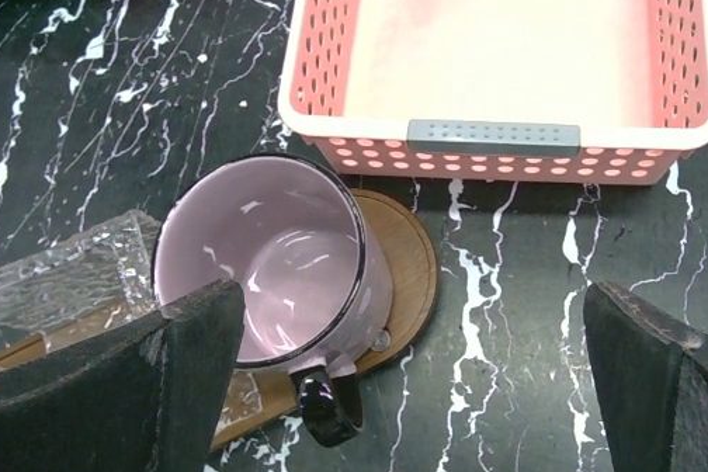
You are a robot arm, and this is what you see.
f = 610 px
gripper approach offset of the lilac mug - 11.3 cm
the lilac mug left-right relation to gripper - left
